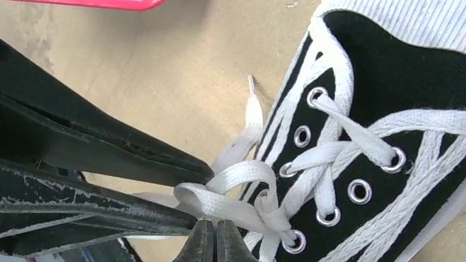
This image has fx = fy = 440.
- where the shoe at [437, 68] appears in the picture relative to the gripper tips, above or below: above
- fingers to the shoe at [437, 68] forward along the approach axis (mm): 30
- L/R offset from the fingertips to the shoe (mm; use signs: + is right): 69
